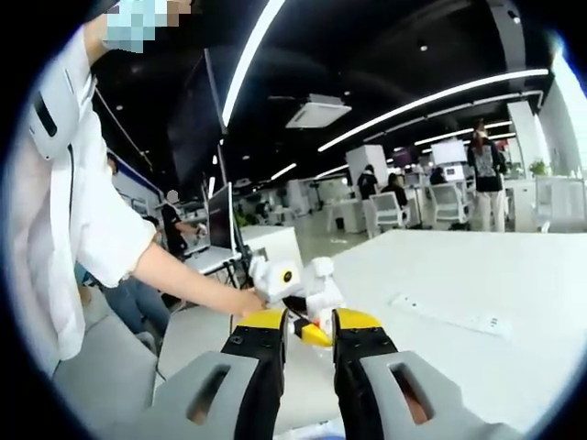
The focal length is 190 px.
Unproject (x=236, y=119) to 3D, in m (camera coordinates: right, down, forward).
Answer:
(-1.249, -1.863, 2.945)

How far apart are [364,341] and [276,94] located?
10.638 feet

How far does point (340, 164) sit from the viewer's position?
17.758ft

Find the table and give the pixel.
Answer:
(514, 284)

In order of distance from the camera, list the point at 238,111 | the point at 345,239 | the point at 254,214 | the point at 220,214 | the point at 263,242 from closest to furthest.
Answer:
the point at 220,214
the point at 263,242
the point at 238,111
the point at 345,239
the point at 254,214

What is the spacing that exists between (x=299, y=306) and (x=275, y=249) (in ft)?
5.940

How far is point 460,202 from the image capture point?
1859mm

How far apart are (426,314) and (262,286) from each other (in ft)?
1.093

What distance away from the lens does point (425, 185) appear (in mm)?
2774

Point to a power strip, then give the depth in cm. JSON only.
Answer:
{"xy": [449, 316], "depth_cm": 27.4}

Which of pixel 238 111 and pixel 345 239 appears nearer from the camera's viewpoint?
pixel 238 111

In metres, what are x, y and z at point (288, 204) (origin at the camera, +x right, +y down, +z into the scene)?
(-0.466, -0.501, 5.106)

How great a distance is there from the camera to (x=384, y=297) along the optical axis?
1.424 feet

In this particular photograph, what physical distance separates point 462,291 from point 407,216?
2.876m

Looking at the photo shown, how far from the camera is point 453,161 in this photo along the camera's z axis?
2324 mm

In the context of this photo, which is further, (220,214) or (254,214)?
(254,214)

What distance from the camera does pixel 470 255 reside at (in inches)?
18.26

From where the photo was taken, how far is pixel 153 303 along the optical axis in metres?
0.799

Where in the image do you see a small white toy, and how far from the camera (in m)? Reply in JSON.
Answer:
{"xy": [322, 295], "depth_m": 0.266}

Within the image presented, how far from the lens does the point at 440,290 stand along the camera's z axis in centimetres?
37.3
